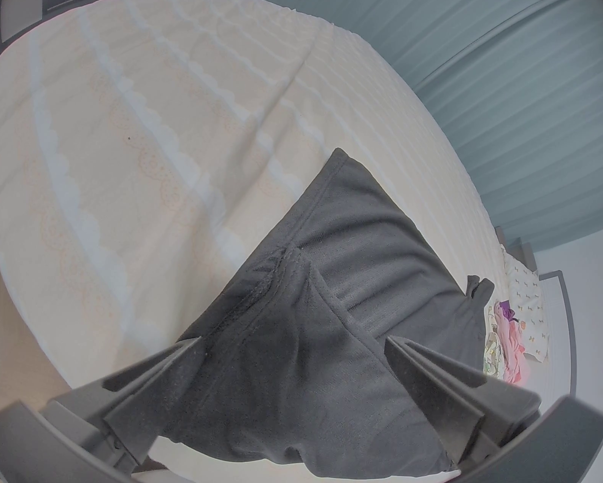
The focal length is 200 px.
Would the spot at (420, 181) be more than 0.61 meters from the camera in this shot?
no
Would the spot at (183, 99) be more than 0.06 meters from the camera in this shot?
yes
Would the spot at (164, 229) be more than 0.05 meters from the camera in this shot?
yes
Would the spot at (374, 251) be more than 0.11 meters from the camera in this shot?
yes
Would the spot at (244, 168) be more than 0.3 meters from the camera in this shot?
no
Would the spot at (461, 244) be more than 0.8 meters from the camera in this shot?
no
